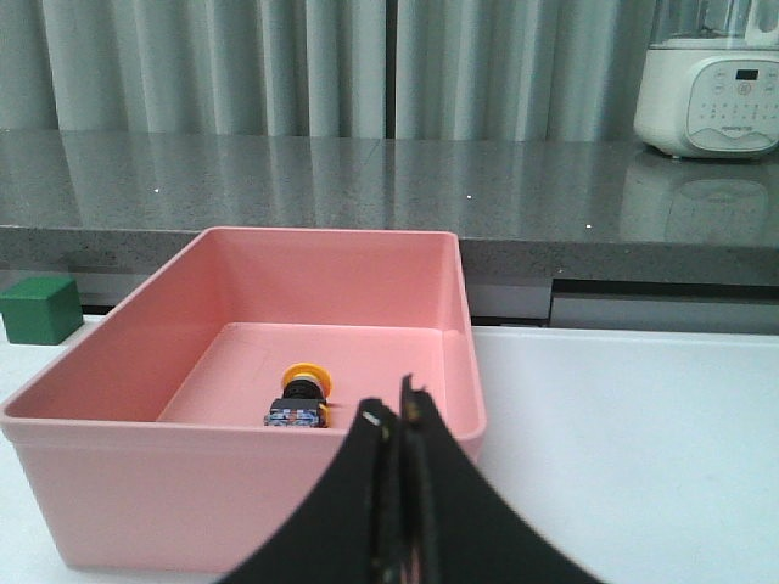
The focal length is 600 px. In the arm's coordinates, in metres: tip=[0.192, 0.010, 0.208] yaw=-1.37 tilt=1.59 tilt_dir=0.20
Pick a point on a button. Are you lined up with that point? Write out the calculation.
Button: at (301, 399)
Spot straight below the gripper: below the picture
Error right in the picture: about -0.069 m
Error up in the picture: about 0.269 m
Picture right, in the arm's axes = (cos(yaw), sin(yaw)) = (cos(-1.37), sin(-1.37)) = (0.199, -0.980)
Picture up, in the arm's axes = (-sin(yaw), cos(yaw)) = (0.980, 0.199)
Move = error right * picture right + error up * picture up = -0.069 * (0.199, -0.980) + 0.269 * (0.980, 0.199) = (0.250, 0.121) m
New position = tip + move = (0.192, 0.010) + (0.250, 0.121) = (0.442, 0.131) m
Length of the move = sqrt(0.250^2 + 0.121^2) = 0.278 m
Lined up (within 0.02 m)? 0.278 >= 0.02, so no
